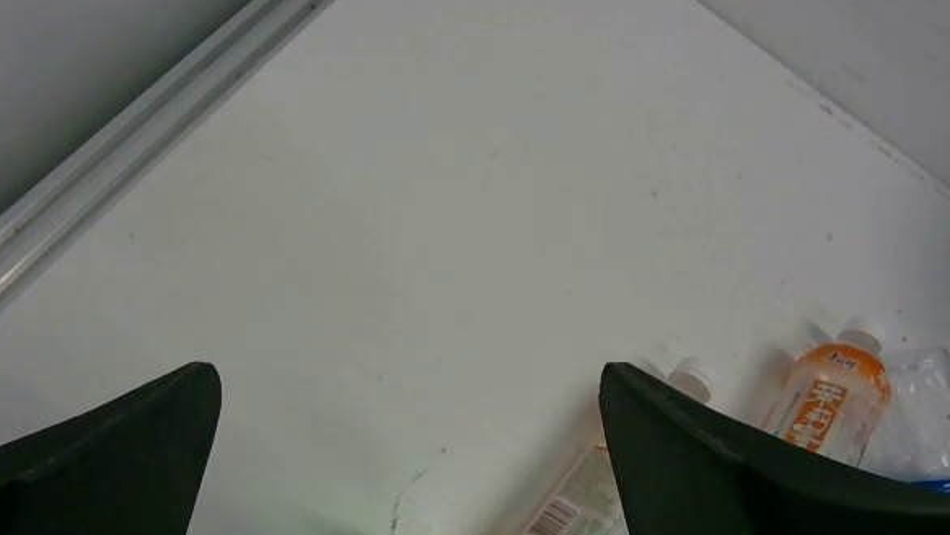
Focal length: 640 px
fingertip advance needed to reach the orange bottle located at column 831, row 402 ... 14.3 centimeters
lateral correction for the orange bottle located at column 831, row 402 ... right
